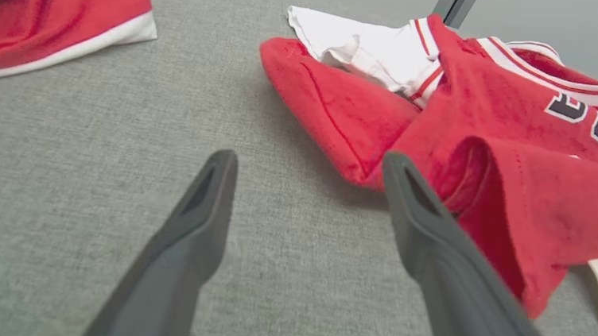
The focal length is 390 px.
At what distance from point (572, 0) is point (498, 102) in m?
0.666

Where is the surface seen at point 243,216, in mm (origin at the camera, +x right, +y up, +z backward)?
(-23, -20, -168)

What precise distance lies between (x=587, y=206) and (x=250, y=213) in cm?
15.6

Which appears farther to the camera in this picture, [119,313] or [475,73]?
[475,73]

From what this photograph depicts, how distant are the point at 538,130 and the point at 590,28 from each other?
0.694m

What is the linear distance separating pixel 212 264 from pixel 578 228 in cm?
17.3

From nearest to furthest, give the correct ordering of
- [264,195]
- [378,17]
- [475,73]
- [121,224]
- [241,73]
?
[121,224], [264,195], [475,73], [241,73], [378,17]

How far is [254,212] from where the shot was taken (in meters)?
0.170

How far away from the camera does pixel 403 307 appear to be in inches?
6.28

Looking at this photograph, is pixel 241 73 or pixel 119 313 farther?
pixel 241 73

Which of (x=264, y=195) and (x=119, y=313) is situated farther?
(x=264, y=195)

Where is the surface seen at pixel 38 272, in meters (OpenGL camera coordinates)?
(-0.087, -0.035, -0.137)

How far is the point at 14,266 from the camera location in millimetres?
137

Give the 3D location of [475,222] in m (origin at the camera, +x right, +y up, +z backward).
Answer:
(0.077, -0.024, -0.169)

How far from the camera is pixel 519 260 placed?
155 mm

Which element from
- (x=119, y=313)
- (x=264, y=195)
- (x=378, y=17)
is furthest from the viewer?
(x=378, y=17)

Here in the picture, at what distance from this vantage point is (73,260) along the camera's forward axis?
0.142 meters

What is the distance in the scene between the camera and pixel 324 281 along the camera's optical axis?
159mm

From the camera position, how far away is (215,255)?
0.087m

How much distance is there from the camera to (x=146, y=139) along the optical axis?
0.596 ft

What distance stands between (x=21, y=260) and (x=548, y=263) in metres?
0.206

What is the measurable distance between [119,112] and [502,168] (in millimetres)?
173

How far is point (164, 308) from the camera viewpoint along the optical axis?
70 millimetres
